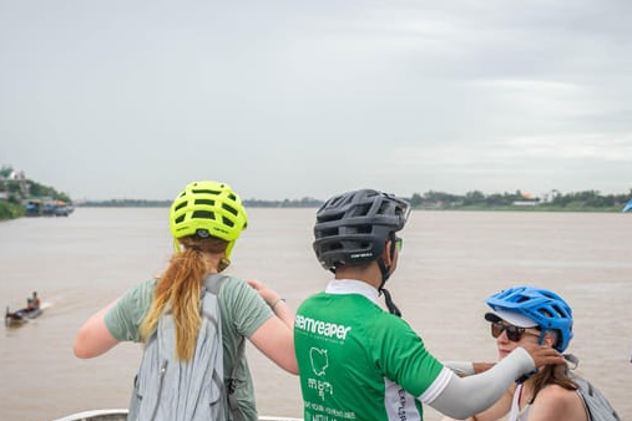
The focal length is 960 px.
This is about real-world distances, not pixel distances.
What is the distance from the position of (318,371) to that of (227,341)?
0.57 meters

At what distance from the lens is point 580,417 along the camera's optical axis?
11.9ft

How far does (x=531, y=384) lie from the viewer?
379cm

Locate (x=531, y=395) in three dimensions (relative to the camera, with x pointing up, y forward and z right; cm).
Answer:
(-73, 380, 86)

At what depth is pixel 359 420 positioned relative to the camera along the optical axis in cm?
290

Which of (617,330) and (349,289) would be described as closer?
(349,289)

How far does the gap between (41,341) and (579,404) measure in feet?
94.7

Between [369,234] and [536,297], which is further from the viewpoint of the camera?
[536,297]

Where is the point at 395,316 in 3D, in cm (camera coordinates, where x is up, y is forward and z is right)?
(-33, 292, 24)

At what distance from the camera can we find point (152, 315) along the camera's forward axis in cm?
344

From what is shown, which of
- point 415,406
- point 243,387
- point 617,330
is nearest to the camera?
point 415,406

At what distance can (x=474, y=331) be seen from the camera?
32445mm

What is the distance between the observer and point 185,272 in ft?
11.4

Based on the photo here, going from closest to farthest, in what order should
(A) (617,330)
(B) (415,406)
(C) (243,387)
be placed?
(B) (415,406)
(C) (243,387)
(A) (617,330)

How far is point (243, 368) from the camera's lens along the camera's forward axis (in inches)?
142

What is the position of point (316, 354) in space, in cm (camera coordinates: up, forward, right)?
(-45, 299, 0)

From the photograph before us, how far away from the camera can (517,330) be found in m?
3.71

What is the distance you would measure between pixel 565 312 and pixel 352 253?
1.11m

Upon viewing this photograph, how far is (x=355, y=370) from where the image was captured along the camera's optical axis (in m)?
2.88

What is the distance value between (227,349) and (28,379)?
21.6 metres

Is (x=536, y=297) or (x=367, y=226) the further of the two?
(x=536, y=297)

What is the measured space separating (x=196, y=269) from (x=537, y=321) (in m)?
1.31

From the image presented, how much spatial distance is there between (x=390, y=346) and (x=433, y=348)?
85.8ft
